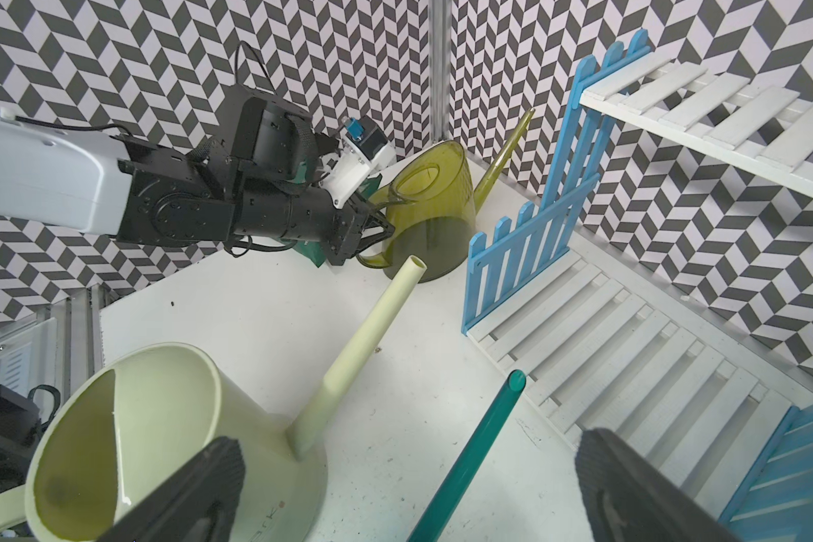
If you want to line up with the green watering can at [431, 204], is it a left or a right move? Should be right.
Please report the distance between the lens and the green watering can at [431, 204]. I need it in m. Maybe 0.467 m.
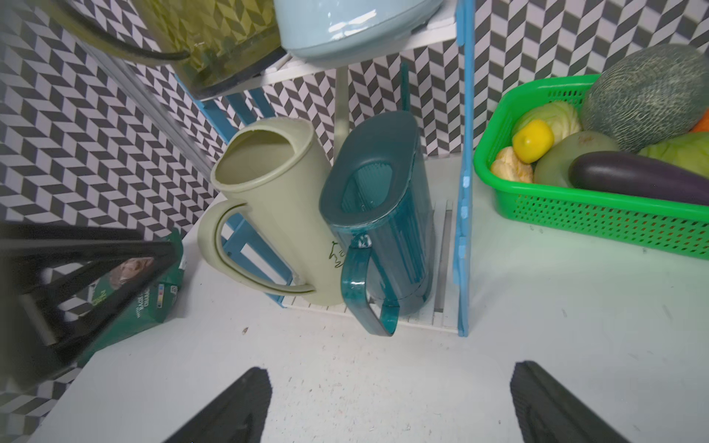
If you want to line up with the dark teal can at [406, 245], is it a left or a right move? Should be right.
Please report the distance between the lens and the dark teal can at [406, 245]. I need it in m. Maybe 0.241 m.
